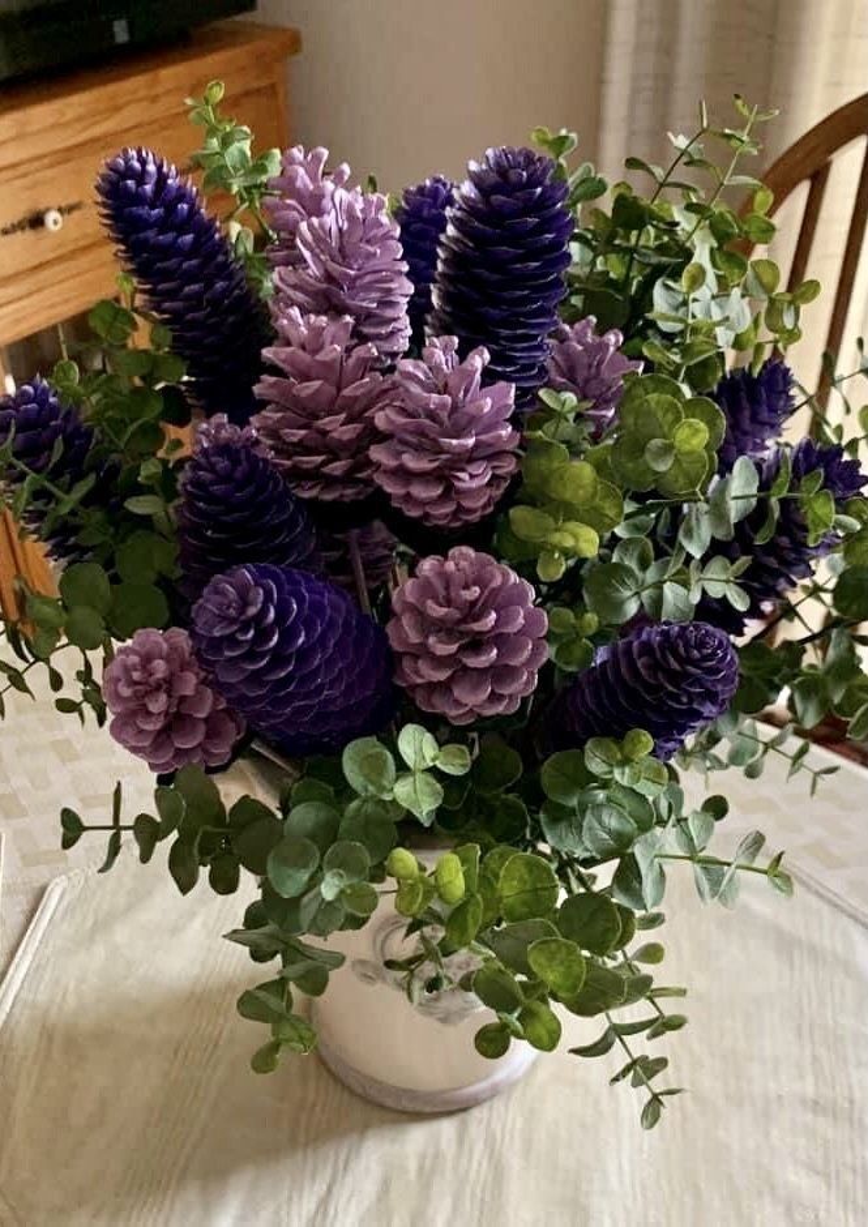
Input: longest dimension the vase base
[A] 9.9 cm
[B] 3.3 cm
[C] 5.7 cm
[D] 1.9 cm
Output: [A]
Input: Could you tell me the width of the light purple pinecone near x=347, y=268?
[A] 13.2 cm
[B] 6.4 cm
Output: [B]
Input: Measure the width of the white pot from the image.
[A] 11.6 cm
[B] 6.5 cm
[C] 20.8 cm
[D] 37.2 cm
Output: [A]
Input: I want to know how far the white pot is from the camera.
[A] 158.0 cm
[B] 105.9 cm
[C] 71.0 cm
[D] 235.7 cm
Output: [B]
